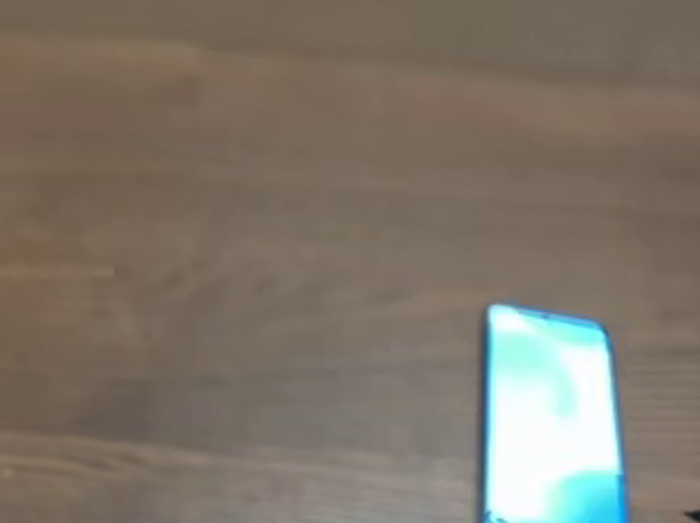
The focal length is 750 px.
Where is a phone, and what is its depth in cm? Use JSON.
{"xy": [554, 519], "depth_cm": 38.8}
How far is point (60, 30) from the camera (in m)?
0.631
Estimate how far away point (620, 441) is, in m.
0.425
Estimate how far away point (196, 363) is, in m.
0.440
